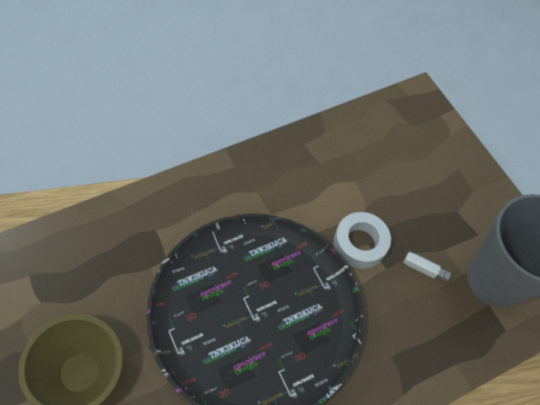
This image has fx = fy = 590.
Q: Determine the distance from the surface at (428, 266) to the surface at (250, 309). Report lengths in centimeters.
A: 18 centimetres
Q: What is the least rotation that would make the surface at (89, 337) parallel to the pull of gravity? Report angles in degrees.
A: 33 degrees
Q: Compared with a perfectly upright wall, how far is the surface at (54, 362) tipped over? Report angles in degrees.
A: 37 degrees
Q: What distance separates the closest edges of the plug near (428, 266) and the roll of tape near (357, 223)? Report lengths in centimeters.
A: 2 centimetres
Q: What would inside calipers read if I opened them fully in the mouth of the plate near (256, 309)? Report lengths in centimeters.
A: 20 centimetres
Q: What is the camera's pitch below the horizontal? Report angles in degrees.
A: 61 degrees
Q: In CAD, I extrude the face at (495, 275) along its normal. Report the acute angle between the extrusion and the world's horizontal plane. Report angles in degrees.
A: 7 degrees
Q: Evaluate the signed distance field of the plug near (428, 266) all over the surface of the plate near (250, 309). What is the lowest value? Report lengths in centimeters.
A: 6 centimetres
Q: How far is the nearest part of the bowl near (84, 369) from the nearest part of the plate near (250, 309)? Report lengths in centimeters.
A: 3 centimetres
